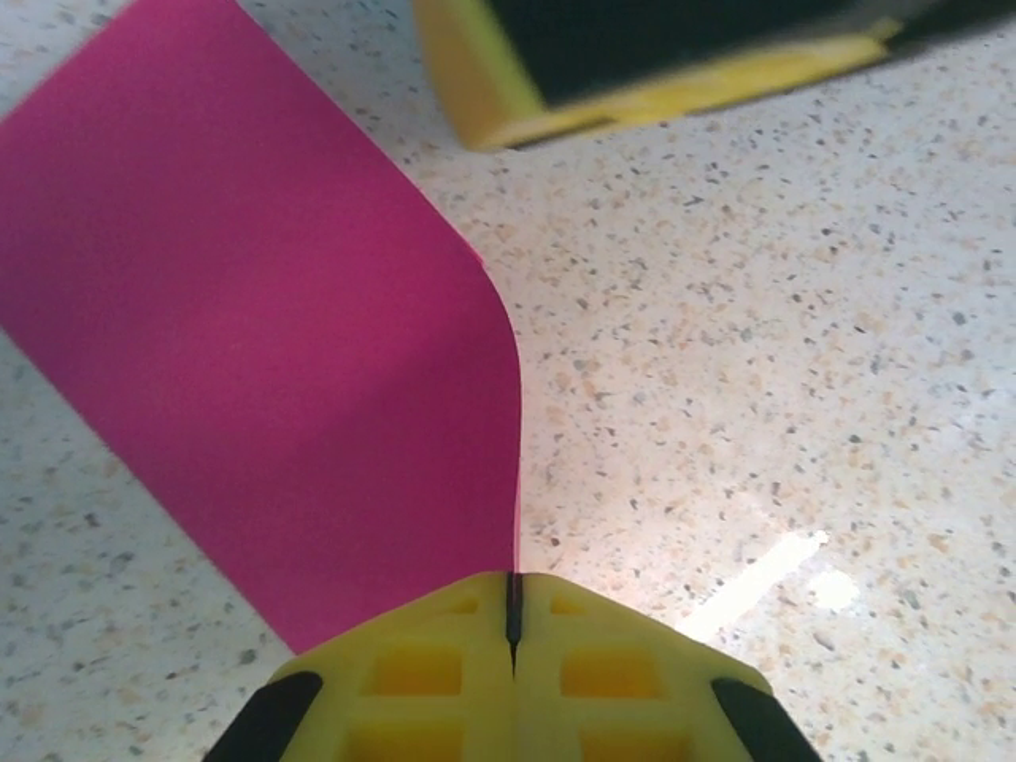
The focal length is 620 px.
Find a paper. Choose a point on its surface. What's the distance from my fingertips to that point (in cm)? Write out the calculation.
Where the fingertips would meet: at (516, 607), depth: about 9.3 cm
Paper: at (230, 284), depth: about 15.1 cm
Ahead = object depth - fingertip depth = 15.1 - 9.3 = 5.8 cm
Right of the fingertips: about -6.9 cm
Down from the fingertips: about -5.8 cm
Distance = sqrt(ahead^2 + right^2 + down^2) = sqrt(5.8^2 + (-6.9)^2 + (-5.8)^2) = 10.7 cm
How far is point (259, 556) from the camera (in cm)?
14.5
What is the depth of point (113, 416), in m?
0.145
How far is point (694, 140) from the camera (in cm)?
16.7
